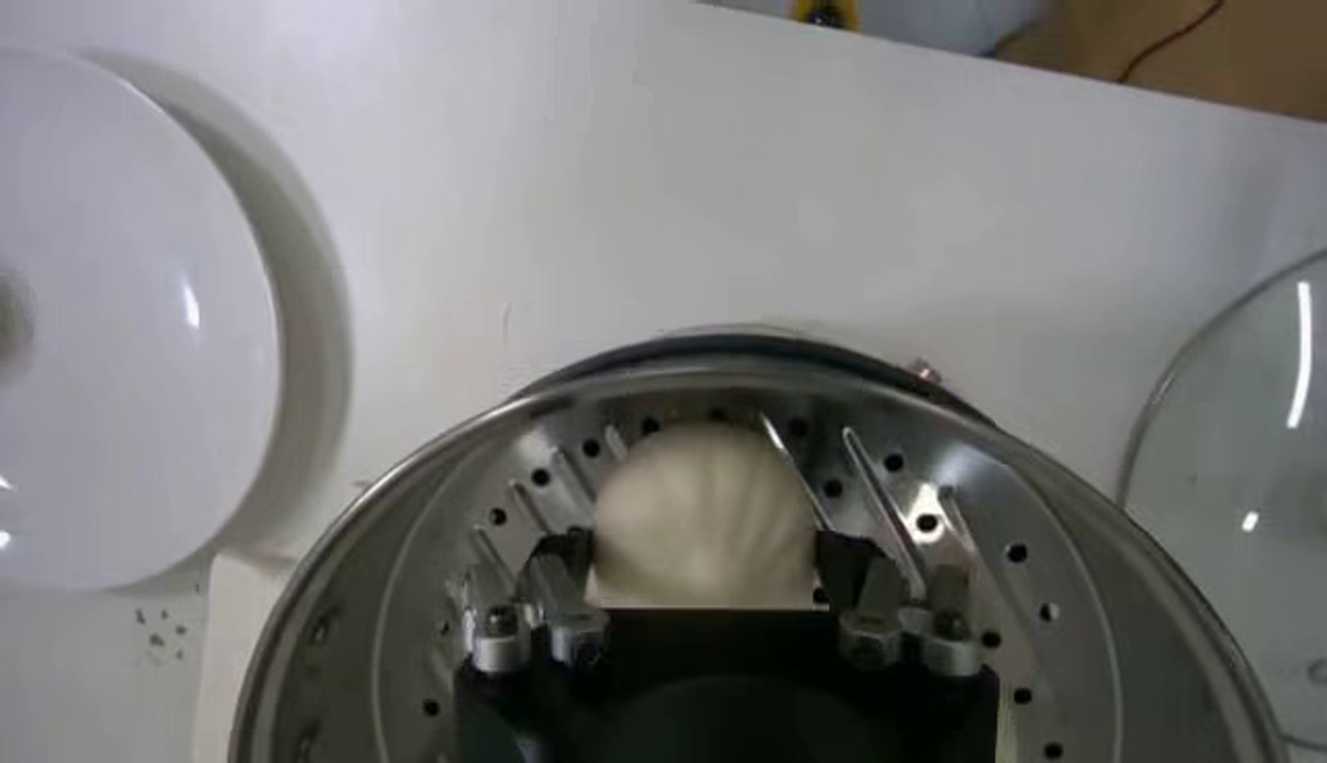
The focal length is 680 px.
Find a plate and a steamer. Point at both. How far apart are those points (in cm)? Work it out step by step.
Plate: at (104, 353), depth ≈ 41.8 cm
Steamer: at (417, 562), depth ≈ 25.6 cm
Gap in the image plane ≈ 27.1 cm
Depth gap = 41.8 − 25.6 = 16.2 cm
Distance = √(gap in the image plane² + depth gap²) = √(27.1² + 16.2²) = 31.6 cm
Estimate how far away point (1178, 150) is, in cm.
34.6
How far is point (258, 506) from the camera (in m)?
0.429
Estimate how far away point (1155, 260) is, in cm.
35.5
